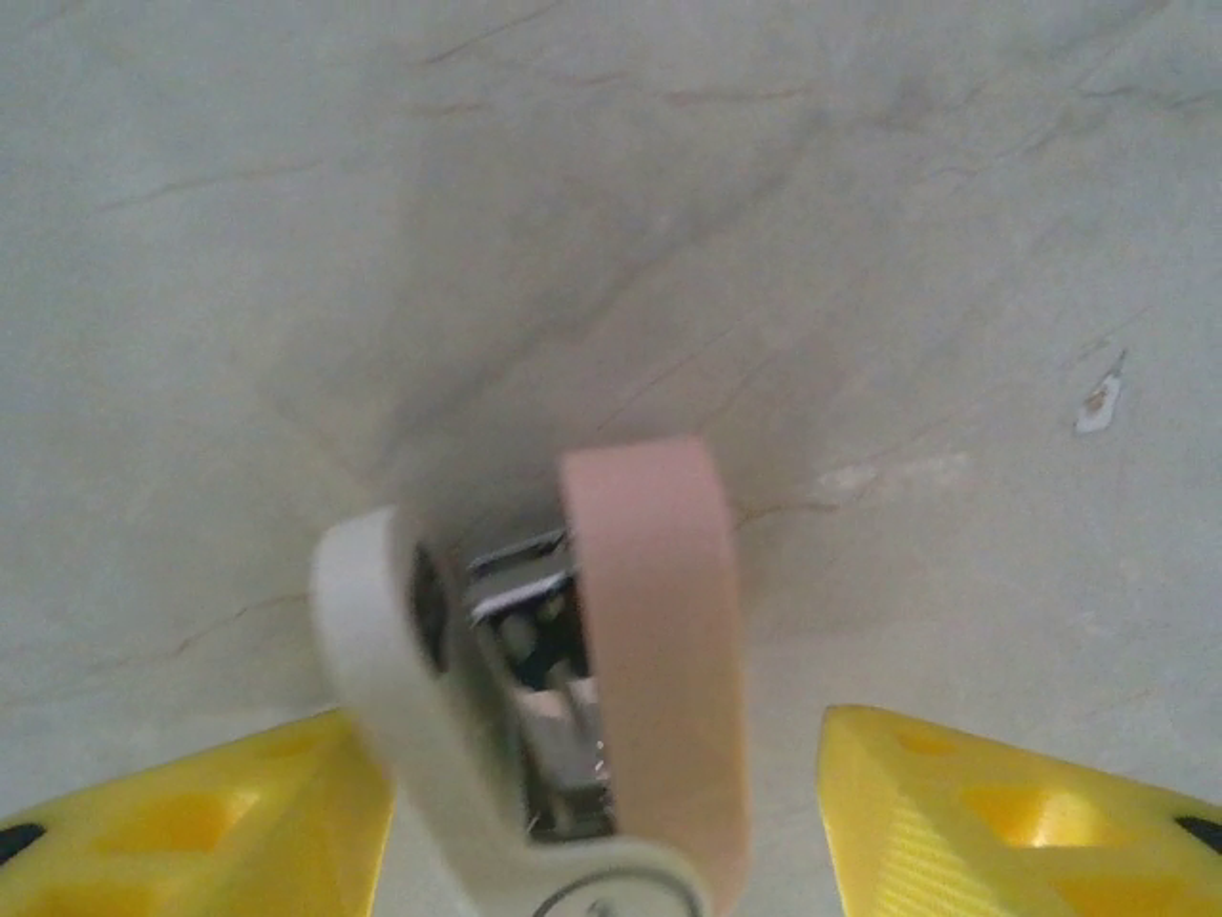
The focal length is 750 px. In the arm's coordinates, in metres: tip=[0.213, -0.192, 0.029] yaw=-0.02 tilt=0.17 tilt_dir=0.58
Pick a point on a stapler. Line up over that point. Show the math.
Stapler: at (640, 650)
Going straight down, the gripper lands at: (606, 744)
Offset right in the picture ≈ 0.002 m
Offset up in the picture ≈ 0.021 m
Picture right, in the arm's axes = (cos(yaw), sin(yaw)) = (cos(-0.02), sin(-0.02)) = (1.000, -0.020)
Picture up, in the arm's axes = (-sin(yaw), cos(yaw)) = (0.020, 1.000)
Move = offset right * picture right + offset up * picture up = 0.002 * (1.000, -0.020) + 0.021 * (0.020, 1.000) = (0.002, 0.021) m
Goal = tip + move = (0.213, -0.192) + (0.002, 0.021) = (0.215, -0.171) m
Length of the move = sqrt(0.002^2 + 0.021^2) = 0.021 m
Lined up before moving (within 0.02 m)? 0.021 >= 0.02, so no
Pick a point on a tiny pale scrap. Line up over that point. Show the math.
Tiny pale scrap: at (1095, 396)
Going straight down, the gripper lands at: (606, 744)
Offset right in the picture ≈ 0.066 m
Offset up in the picture ≈ 0.038 m
Picture right, in the arm's axes = (cos(yaw), sin(yaw)) = (cos(-0.02), sin(-0.02)) = (1.000, -0.020)
Picture up, in the arm's axes = (-sin(yaw), cos(yaw)) = (0.020, 1.000)
Move = offset right * picture right + offset up * picture up = 0.066 * (1.000, -0.020) + 0.038 * (0.020, 1.000) = (0.067, 0.037) m
Goal = tip + move = (0.213, -0.192) + (0.067, 0.037) = (0.280, -0.155) m
Length of the move = sqrt(0.067^2 + 0.037^2) = 0.077 m
Lined up before moving (within 0.02 m)? 0.077 >= 0.02, so no
